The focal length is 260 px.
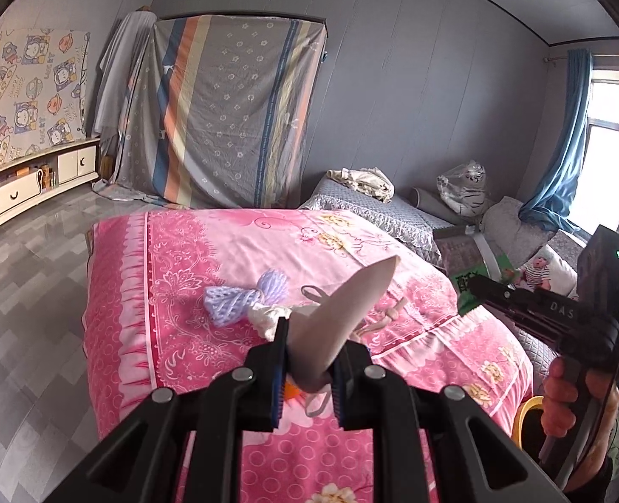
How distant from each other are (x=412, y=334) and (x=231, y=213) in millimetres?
485

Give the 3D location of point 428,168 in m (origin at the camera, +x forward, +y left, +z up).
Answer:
(2.156, -1.098, 0.768)

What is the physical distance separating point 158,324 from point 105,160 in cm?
258.6

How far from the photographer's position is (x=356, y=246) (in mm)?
631

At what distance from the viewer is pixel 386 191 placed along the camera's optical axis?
1823 millimetres

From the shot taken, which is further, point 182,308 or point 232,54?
point 232,54

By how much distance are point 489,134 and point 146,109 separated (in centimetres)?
311.7

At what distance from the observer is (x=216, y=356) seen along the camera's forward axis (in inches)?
10.44

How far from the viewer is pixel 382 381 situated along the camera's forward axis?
0.069 m

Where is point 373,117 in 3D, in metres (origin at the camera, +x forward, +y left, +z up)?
(2.030, -0.563, 1.181)

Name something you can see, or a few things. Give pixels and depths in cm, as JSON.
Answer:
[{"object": "pink bedspread", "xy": [204, 247], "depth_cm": 45.5}, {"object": "pale wrapper", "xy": [344, 311], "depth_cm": 9.3}]

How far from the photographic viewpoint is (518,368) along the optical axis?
350 mm

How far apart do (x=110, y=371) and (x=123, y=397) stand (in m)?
0.042

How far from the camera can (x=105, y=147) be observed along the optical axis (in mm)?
1799

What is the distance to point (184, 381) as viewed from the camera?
0.728ft

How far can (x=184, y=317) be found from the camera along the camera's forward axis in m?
0.300

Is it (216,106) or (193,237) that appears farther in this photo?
(216,106)
